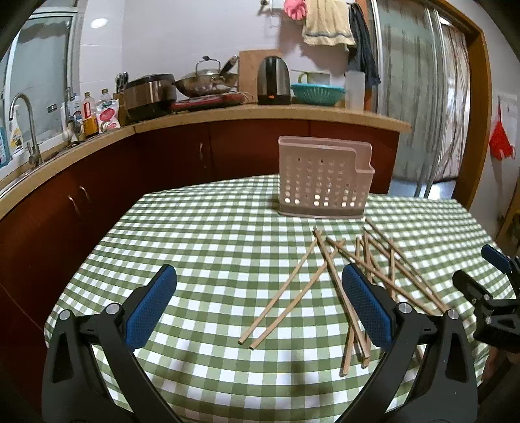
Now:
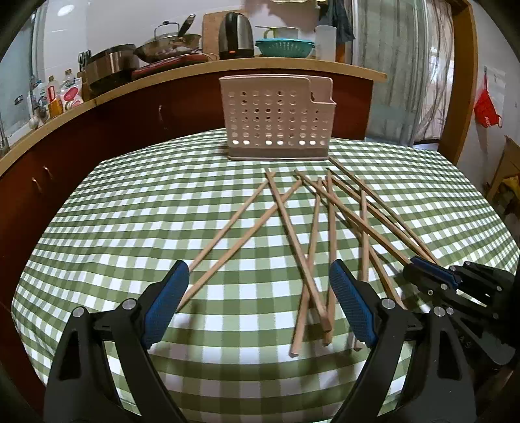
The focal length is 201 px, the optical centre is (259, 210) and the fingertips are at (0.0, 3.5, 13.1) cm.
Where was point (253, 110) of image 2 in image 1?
[306, 175]
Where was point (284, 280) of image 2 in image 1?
[335, 323]
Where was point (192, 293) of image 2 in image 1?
[267, 334]
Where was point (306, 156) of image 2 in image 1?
[346, 215]
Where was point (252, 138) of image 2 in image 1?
[302, 199]
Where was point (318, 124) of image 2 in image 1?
[358, 189]
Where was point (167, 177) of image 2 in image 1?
[224, 226]
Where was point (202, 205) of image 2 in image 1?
[264, 258]
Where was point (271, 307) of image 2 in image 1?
[327, 343]
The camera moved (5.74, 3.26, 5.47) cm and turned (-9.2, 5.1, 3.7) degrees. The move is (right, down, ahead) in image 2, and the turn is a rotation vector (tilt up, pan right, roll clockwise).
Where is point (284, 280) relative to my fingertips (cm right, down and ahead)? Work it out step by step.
Match in image 1: (335, 323)
Lens distortion: too large to triangulate
Depth by eye ≈ 17.2 cm
Right of the camera ≈ 2.3 cm
Down from the camera ≈ 6.3 cm
Offset = (right, down, depth) − fingertips = (2.3, 6.3, 17.2) − (0.0, 3.5, 13.1) = (2.3, 2.8, 4.1) cm
Would closing now pinch that exact spot? no
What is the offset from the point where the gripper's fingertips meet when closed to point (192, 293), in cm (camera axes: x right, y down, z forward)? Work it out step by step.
Match in image 1: (267, 334)
Lens distortion: too large to triangulate
Depth by eye ≈ 16.0 cm
Right of the camera ≈ -5.9 cm
Down from the camera ≈ 7.4 cm
Offset = (right, down, depth) − fingertips = (-5.9, 7.4, 16.0) − (0.0, 3.5, 13.1) = (-5.9, 3.9, 2.9) cm
Would closing now pinch that exact spot? no
